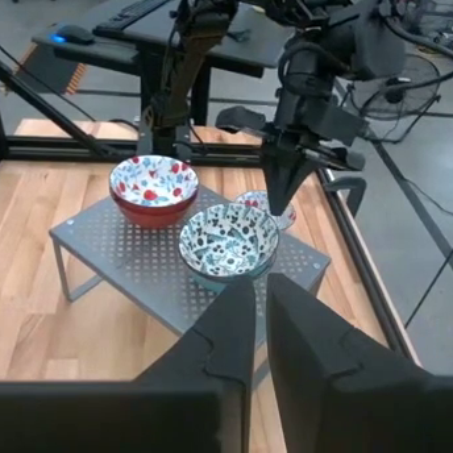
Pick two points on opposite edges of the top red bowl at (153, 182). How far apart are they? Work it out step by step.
Real size ≈ 11.8 cm
Opposite edges: (109, 182), (198, 182)
Apparent size = 198 - 109 = 89 px
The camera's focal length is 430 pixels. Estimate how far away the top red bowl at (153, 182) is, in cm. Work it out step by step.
Depth = focal length × real size / apparent size = 430 × 11.8 / 89 = 57.0 cm
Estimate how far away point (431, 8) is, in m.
4.621
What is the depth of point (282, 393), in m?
0.089
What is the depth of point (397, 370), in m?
0.061
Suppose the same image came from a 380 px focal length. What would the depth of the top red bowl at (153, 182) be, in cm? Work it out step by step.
Depth = focal length × real size / apparent size = 380 × 11.8 / 89 = 50.4 cm
